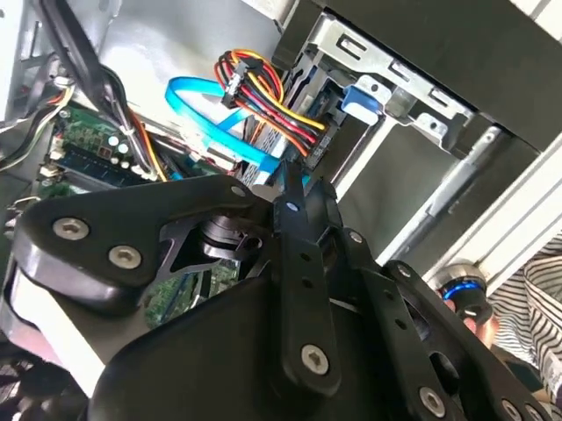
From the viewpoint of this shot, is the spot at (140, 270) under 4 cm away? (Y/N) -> N
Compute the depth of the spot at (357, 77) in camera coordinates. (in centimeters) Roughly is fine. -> approx. 15 cm
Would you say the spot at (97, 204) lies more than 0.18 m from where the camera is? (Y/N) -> N
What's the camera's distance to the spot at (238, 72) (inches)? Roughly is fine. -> approx. 6 in
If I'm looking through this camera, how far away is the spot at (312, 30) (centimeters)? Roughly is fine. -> approx. 13 cm
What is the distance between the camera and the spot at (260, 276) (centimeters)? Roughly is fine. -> approx. 9 cm
